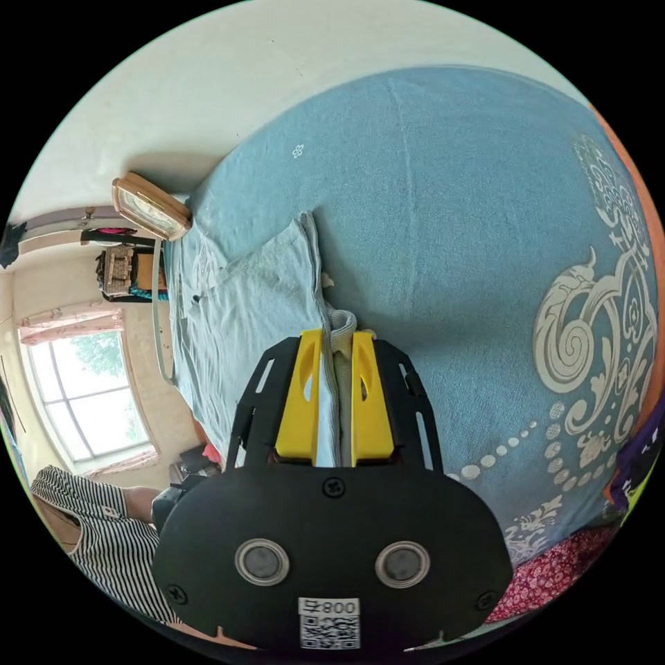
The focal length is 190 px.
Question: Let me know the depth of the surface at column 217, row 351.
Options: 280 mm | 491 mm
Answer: 491 mm

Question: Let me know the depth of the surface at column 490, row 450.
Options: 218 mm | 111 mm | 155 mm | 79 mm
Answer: 155 mm

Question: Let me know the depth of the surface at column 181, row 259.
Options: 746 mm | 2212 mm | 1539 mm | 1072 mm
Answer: 746 mm

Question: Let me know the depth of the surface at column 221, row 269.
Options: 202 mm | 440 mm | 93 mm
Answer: 440 mm

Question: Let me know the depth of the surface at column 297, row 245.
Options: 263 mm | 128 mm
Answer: 263 mm

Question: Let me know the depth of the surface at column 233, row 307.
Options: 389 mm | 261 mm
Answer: 389 mm

